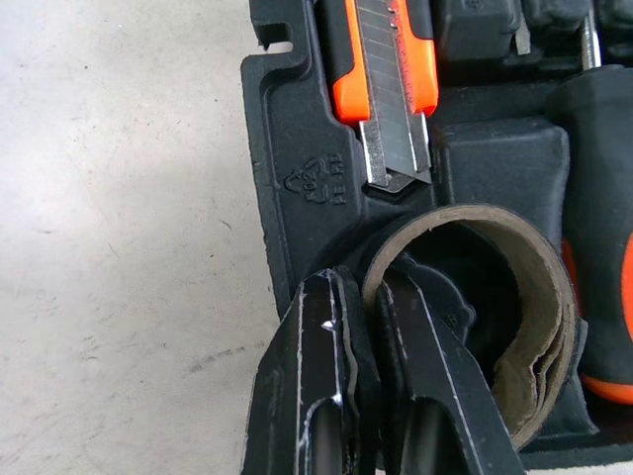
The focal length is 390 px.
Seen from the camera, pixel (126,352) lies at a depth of 0.121 meters.
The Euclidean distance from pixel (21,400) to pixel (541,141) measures 0.170 meters.
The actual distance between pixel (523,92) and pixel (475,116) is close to 0.017 meters.
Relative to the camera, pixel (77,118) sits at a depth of 0.124 meters.
